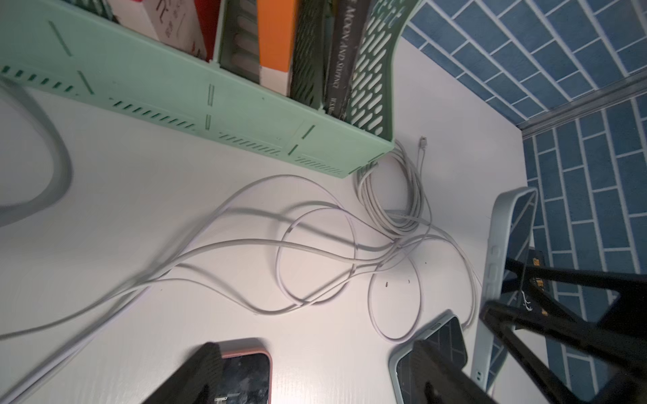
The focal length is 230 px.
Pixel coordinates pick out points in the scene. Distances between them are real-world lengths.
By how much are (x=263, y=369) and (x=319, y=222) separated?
0.482ft

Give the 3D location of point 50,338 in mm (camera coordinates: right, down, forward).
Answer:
(-181, 78, 153)

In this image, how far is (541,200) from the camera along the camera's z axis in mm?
588

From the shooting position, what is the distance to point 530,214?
0.548ft

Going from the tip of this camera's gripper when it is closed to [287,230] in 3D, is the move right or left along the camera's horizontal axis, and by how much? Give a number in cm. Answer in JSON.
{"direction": "left", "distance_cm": 3.1}

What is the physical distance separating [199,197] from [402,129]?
31.6cm

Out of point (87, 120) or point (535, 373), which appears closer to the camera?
point (535, 373)

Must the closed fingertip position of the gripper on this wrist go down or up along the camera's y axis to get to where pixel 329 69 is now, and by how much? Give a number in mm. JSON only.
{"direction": "up", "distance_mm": 138}

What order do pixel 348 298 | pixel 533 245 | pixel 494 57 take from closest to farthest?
pixel 348 298 → pixel 494 57 → pixel 533 245

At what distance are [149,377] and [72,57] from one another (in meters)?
0.213

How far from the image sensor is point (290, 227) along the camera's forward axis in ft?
0.787

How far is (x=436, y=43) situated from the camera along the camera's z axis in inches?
17.88

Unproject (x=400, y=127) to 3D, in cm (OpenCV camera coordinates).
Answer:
(13.6, -13.3, 36.6)

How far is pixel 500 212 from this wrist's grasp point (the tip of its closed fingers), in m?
0.138

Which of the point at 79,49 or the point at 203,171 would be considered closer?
the point at 79,49

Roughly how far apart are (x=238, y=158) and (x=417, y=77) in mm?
365

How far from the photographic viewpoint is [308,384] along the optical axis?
0.760ft

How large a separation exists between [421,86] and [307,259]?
368 millimetres

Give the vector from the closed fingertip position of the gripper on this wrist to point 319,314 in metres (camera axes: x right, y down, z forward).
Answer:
(0.003, 0.052, 0.155)

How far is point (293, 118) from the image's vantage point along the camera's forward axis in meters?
0.185

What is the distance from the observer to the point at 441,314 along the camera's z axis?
346mm

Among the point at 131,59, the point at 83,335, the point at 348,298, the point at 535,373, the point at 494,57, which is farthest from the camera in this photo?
the point at 494,57

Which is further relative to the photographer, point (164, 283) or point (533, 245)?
point (533, 245)

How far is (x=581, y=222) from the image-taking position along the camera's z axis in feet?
1.710

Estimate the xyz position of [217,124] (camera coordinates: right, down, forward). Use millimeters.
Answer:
(-87, -75, 198)

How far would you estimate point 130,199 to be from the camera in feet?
0.609

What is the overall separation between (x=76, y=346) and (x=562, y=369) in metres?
0.819
